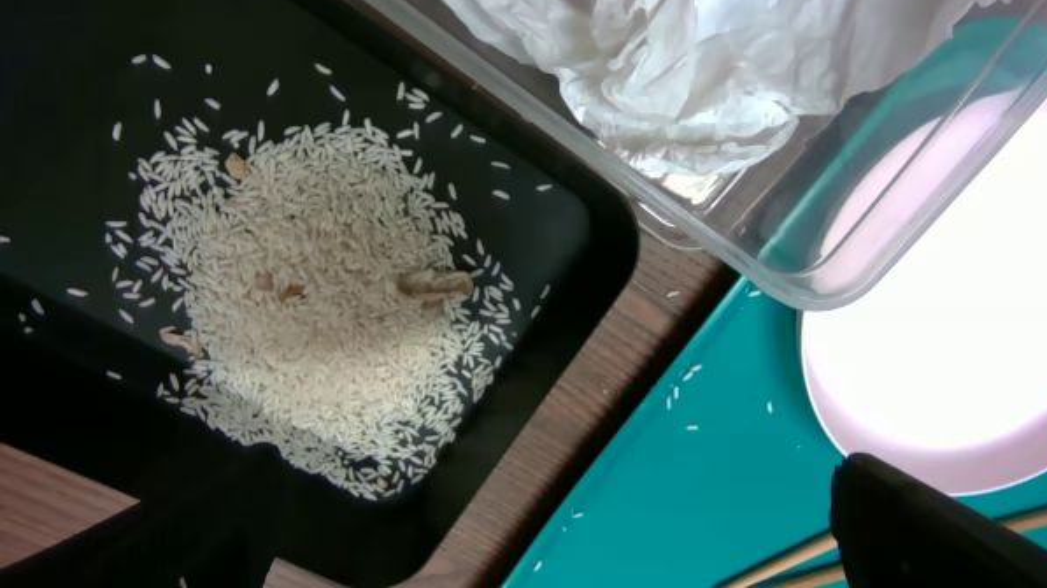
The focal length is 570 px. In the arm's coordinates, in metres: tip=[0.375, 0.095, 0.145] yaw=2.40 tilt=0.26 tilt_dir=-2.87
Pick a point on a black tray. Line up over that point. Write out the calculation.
Black tray: at (95, 11)
Going straight down, the gripper lands at: (511, 271)
Gap right in the picture ≈ -0.144 m
Gap up in the picture ≈ 0.098 m
Picture right, in the arm's axes = (cos(yaw), sin(yaw)) = (cos(2.40), sin(2.40)) = (-0.737, 0.675)
Picture up, in the arm's axes = (-sin(yaw), cos(yaw)) = (-0.675, -0.737)
Move = gap right * picture right + gap up * picture up = -0.144 * (-0.737, 0.675) + 0.098 * (-0.675, -0.737) = (0.040, -0.169) m
Goal = tip + move = (0.375, 0.095) + (0.040, -0.169) = (0.415, -0.074) m
Distance to move = sqrt(0.040^2 + (-0.169)^2) = 0.174 m
Lined up before moving (within 0.02 m)? 0.174 >= 0.02, so no
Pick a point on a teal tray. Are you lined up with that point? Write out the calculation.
Teal tray: at (695, 501)
Going straight down, the gripper lands at: (511, 271)
Gap right in the picture ≈ 0.090 m
Gap up in the picture ≈ -0.120 m
Picture right, in the arm's axes = (cos(yaw), sin(yaw)) = (cos(2.40), sin(2.40)) = (-0.737, 0.675)
Picture up, in the arm's axes = (-sin(yaw), cos(yaw)) = (-0.675, -0.737)
Move = gap right * picture right + gap up * picture up = 0.090 * (-0.737, 0.675) + (-0.120) * (-0.675, -0.737) = (0.015, 0.149) m
Goal = tip + move = (0.375, 0.095) + (0.015, 0.149) = (0.390, 0.244) m
Distance to move = sqrt(0.015^2 + 0.149^2) = 0.150 m
Lined up (within 0.02 m)? 0.150 >= 0.02, so no
